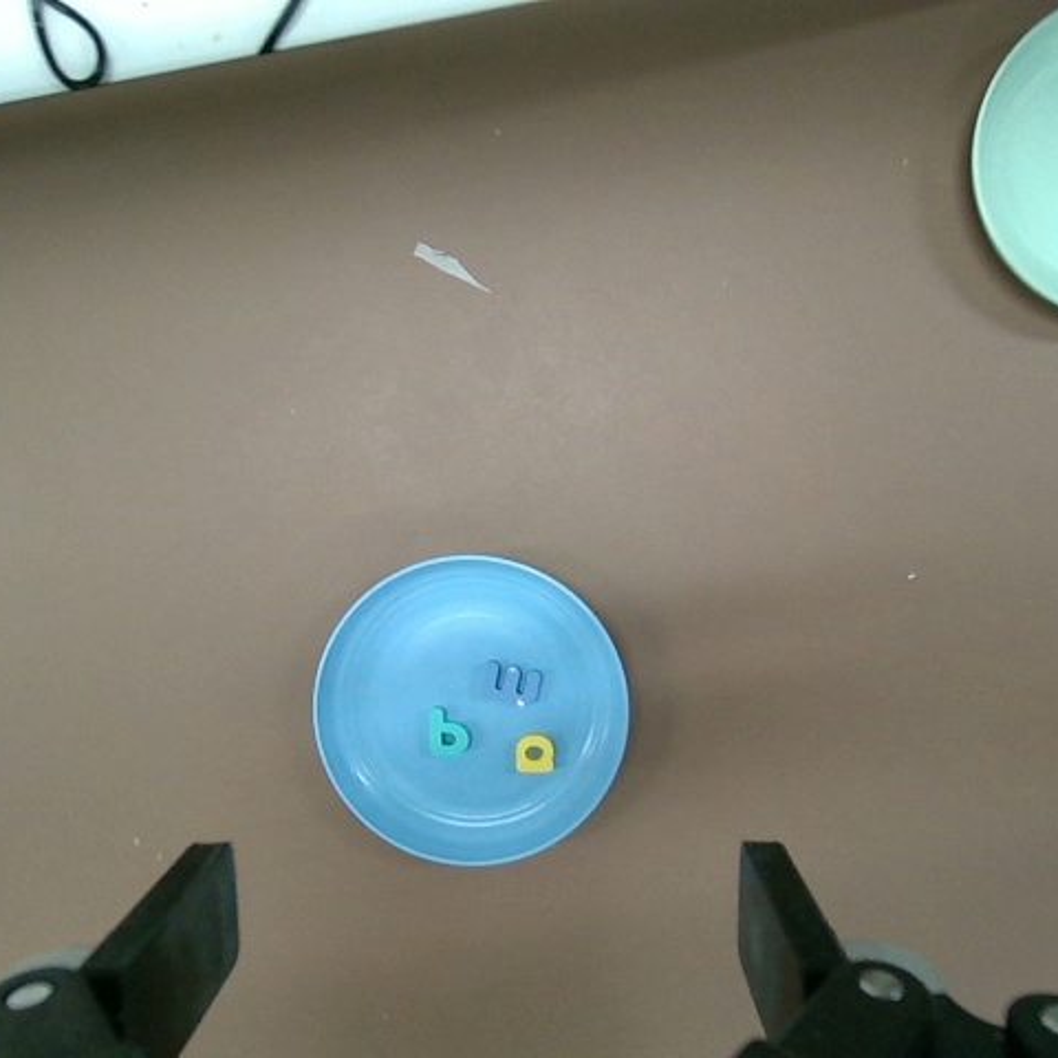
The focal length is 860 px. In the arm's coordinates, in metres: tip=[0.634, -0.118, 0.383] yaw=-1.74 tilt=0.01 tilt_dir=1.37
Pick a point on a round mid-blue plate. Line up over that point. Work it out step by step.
Round mid-blue plate: at (472, 699)
Going straight down, the gripper lands at: (537, 586)
Offset right in the picture ≈ -0.044 m
Offset up in the picture ≈ -0.075 m
Picture right, in the arm's axes = (cos(yaw), sin(yaw)) = (cos(-1.74), sin(-1.74)) = (-0.168, -0.986)
Picture up, in the arm's axes = (-sin(yaw), cos(yaw)) = (0.986, -0.168)
Move = offset right · picture right + offset up · picture up = -0.044 · (-0.168, -0.986) + (-0.075) · (0.986, -0.168) = (-0.067, 0.056) m
New position = tip + move = (0.634, -0.118) + (-0.067, 0.056) = (0.567, -0.062) m
Length of the move = √((-0.067)² + 0.056²) = 0.087 m
Already lined up (within 0.02 m)? 0.087 ≥ 0.02, so no
